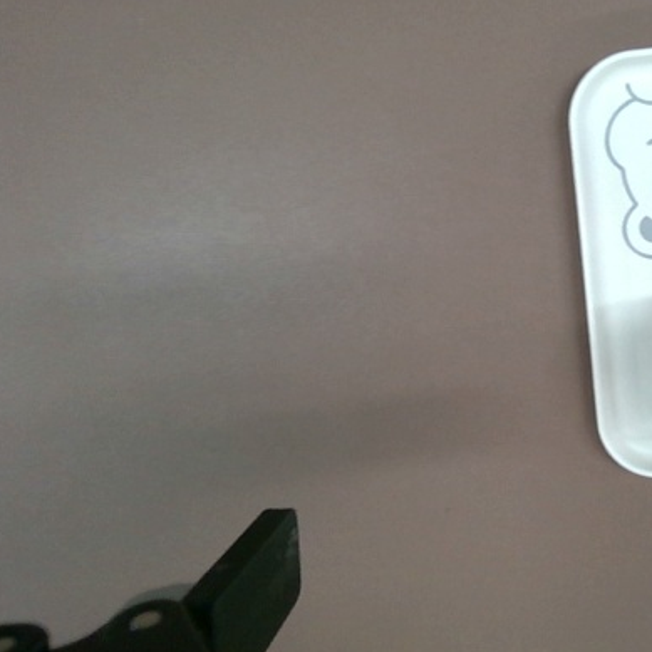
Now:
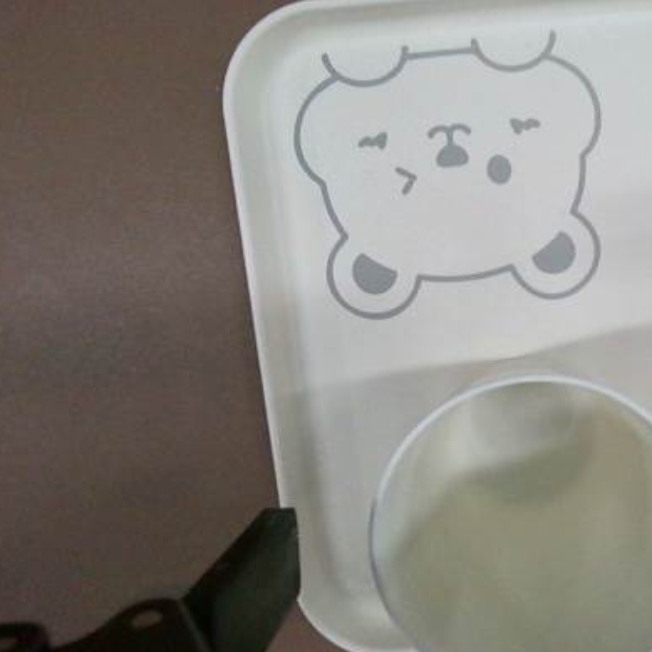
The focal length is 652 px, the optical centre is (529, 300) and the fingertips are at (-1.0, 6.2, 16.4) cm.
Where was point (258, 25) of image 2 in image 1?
[592, 70]
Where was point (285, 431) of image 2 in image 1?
[597, 331]
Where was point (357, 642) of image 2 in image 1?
[636, 465]
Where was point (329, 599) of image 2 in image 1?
[619, 438]
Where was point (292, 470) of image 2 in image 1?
[600, 356]
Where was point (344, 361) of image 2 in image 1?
[632, 286]
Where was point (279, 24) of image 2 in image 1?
[604, 68]
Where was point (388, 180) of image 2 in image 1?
out of view
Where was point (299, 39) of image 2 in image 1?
[612, 74]
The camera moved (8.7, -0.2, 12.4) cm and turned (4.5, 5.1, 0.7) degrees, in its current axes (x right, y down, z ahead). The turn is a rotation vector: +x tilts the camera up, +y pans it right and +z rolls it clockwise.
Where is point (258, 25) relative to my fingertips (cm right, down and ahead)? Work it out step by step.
Match in image 1: (592, 70)
Lens distortion: small
With the camera's turn undone = (592, 70) rotated by (-4.5, -5.1, -0.7) degrees = (531, 127)
Parallax in x = 531 - 258 = 273 px
Pixels from centre = 531 - 529 = 2 px
Depth = (focal length * move right - pixels from centre * move ahead) / parallax = (652 * 8.7 - 2 * 12.4) / 273 = (5672.4 - 24.8) / 273 = 5647.6 / 273 = 20.7 cm
Right of the camera = (x - centre x) * depth / focal length = (258 - 529) * 20.7 / 652 = -8.6 cm
Down from the camera = (y - centre y) * depth / focal length = (25 - 300) * 20.7 / 652 = -8.7 cm
Offset = (right, down, depth) - fingertips = (-8.6, -8.7, 20.7) - (-1.0, 6.2, 16.4) = (-7.6, -14.9, 4.3) cm
If I closed now, would that point be between the fingertips? no
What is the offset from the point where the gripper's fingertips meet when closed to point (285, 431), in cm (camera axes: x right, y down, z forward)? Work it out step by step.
Match in image 1: (597, 331)
Lens distortion: small
With the camera's turn undone = (597, 331) rotated by (-4.5, -5.1, -0.7) degrees = (540, 382)
Parallax in x = 540 - 285 = 255 px
Pixels from centre = 540 - 529 = 11 px
Depth = (focal length * move right - pixels from centre * move ahead) / parallax = (652 * 8.7 - 11 * 12.4) / 255 = (5672.4 - 136.4) / 255 = 5536 / 255 = 21.7 cm
Right of the camera = (x - centre x) * depth / focal length = (285 - 529) * 21.7 / 652 = -8.1 cm
Down from the camera = (y - centre y) * depth / focal length = (431 - 300) * 21.7 / 652 = 4.4 cm
Offset = (right, down, depth) - fingertips = (-8.1, 4.4, 21.7) - (-1.0, 6.2, 16.4) = (-7.1, -1.8, 5.3) cm
If I closed now, would that point be between the fingertips? no
